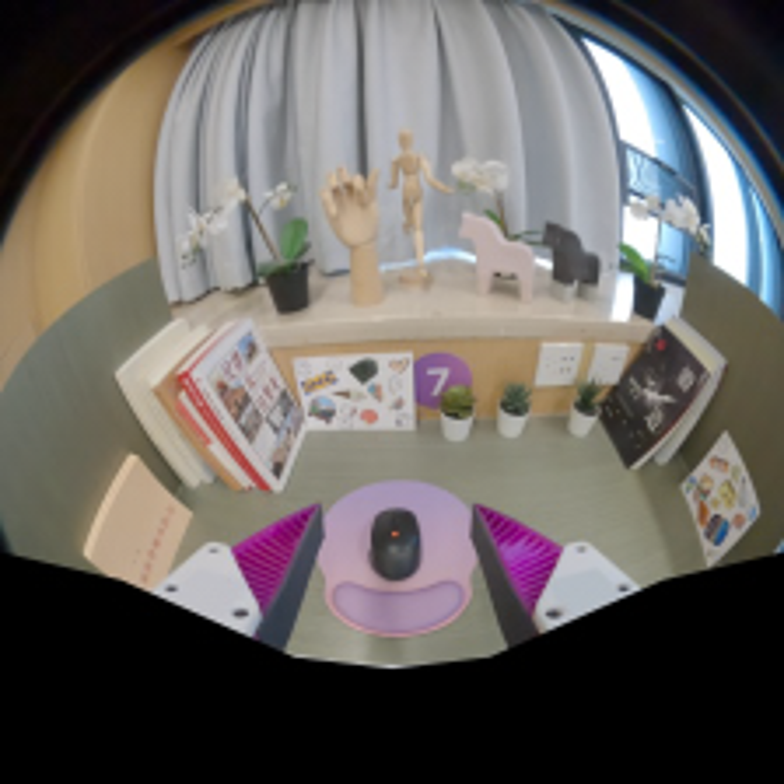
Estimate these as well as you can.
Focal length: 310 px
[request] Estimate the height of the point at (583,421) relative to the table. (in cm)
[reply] 4.4 centimetres
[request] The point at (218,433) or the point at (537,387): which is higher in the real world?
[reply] The point at (218,433)
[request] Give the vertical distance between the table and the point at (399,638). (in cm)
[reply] 0.0 centimetres
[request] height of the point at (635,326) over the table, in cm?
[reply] 20.9 centimetres
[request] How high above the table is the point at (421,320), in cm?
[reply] 20.8 centimetres
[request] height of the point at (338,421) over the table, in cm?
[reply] 2.1 centimetres
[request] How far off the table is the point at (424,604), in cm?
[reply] 2.0 centimetres
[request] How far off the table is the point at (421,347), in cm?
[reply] 15.7 centimetres
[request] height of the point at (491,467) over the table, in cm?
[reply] 0.0 centimetres
